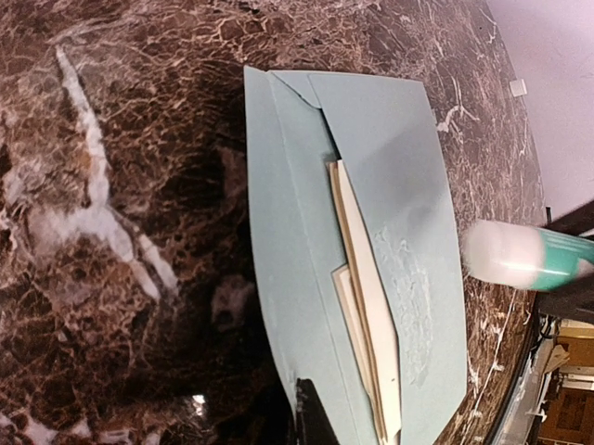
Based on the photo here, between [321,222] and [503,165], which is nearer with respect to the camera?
[321,222]

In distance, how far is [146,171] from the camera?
7.3 cm

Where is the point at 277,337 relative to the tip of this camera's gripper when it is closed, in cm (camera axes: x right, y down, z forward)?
(-0.6, -1.9, 0.2)

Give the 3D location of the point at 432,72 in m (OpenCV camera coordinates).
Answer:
(0.094, -0.099, 0.178)

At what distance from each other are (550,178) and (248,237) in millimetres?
699

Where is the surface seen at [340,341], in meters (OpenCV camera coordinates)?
(0.019, 0.043, 0.111)

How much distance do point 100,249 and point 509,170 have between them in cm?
36.5

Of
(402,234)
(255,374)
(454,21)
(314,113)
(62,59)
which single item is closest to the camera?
(62,59)

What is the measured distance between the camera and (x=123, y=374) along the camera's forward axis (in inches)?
2.60

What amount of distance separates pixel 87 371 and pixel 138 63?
0.262 ft

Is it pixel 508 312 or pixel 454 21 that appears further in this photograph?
pixel 508 312

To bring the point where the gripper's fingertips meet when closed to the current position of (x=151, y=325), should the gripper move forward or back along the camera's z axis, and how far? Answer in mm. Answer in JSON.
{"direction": "back", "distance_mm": 21}

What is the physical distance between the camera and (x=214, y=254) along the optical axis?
0.084 meters

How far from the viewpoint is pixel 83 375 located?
6.0 centimetres

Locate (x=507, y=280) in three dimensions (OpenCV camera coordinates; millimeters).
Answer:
(73, 19, 88)

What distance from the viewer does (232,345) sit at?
3.36 inches

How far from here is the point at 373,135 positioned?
130mm

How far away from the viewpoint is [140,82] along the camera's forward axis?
72 millimetres

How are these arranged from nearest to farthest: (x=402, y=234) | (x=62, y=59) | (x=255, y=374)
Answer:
(x=62, y=59) → (x=255, y=374) → (x=402, y=234)

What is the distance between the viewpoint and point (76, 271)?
62mm

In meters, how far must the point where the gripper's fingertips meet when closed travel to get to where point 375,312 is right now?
0.047

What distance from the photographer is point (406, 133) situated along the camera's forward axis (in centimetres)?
14.7

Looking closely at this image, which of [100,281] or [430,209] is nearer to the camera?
[100,281]

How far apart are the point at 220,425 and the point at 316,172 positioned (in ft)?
0.287

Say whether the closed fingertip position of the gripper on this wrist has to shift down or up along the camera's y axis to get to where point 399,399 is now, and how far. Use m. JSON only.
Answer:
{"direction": "down", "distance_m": 0.034}

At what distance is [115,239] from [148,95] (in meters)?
0.038

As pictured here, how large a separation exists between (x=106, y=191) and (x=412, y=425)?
18.3cm
